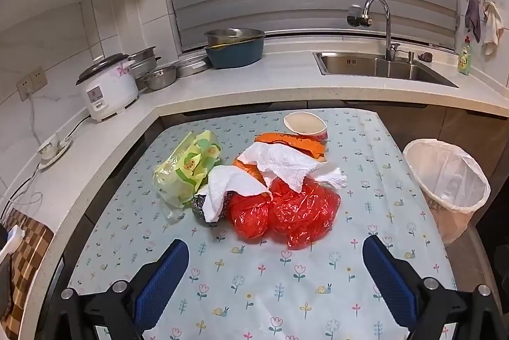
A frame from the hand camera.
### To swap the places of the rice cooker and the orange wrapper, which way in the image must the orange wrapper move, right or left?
left

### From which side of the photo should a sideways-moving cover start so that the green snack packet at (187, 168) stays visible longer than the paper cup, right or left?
right

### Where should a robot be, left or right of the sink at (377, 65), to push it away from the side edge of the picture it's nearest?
right

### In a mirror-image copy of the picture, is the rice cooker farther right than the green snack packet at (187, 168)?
yes

